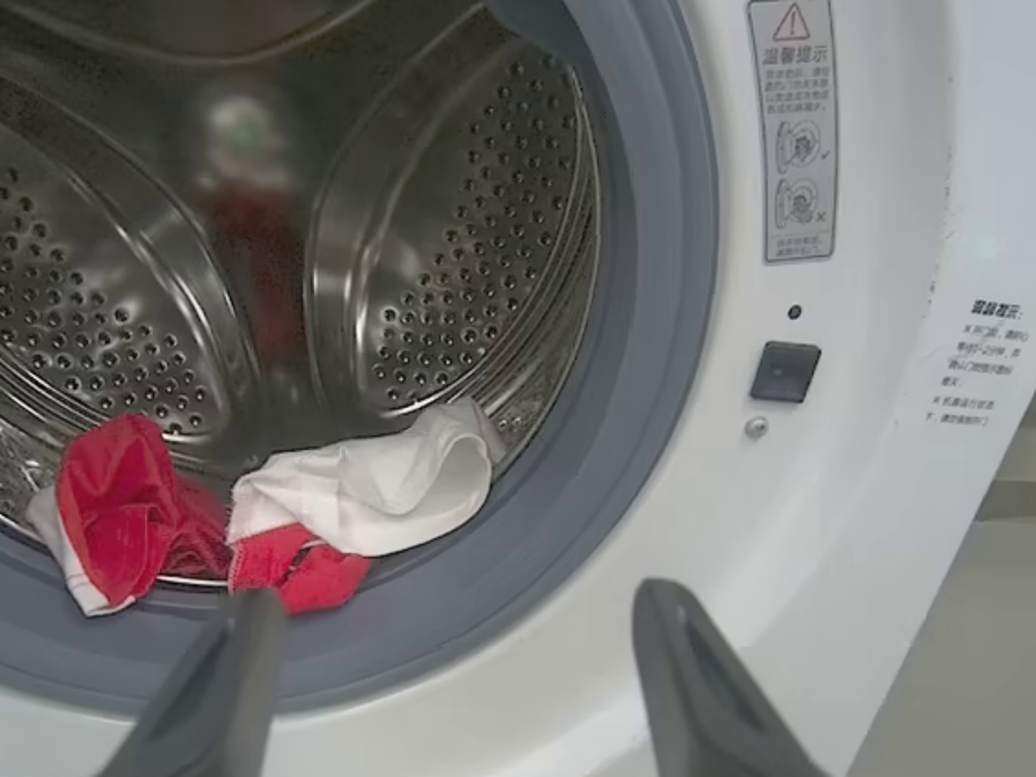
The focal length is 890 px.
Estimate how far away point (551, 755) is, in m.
0.39
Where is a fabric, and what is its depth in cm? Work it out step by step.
Location: (377, 496)
Opposite edges: (348, 441), (382, 554)
Apparent size = √((382 - 348)² + (554 - 441)²) = 118 px
True size ≈ 5.3 cm
Distance = focal length · true size / apparent size = 890 · 5.3 / 118 = 40.0 cm
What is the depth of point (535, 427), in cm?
37.0
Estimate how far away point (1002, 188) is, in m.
0.28
